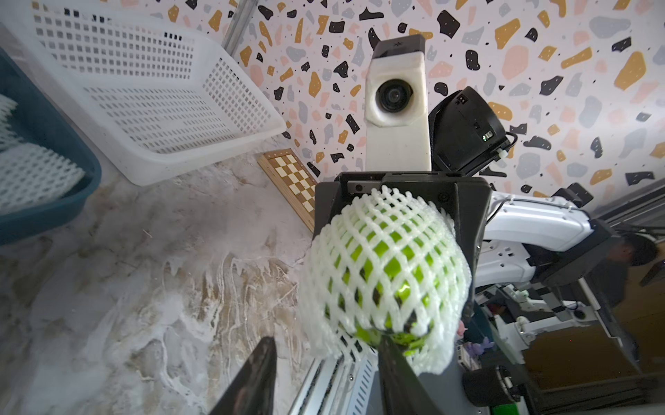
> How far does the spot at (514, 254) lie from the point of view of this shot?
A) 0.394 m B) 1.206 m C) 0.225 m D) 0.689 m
A
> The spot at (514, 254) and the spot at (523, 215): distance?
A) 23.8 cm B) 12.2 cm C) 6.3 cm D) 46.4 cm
B
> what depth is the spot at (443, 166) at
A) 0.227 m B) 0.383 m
A
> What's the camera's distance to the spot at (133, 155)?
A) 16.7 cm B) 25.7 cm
B
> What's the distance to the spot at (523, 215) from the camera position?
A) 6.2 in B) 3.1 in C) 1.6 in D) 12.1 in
D
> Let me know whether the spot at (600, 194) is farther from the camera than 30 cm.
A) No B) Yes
B
